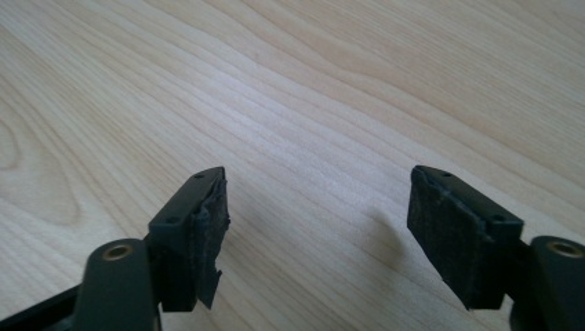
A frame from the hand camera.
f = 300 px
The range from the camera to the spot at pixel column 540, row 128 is 13.7 centimetres.
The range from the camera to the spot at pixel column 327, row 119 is 13.3 centimetres.
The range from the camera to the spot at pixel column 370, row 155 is 12.6 centimetres.
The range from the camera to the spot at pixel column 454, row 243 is 7.3 centimetres.
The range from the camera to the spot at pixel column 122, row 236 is 10.9 centimetres.
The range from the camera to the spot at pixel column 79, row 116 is 12.8 centimetres.
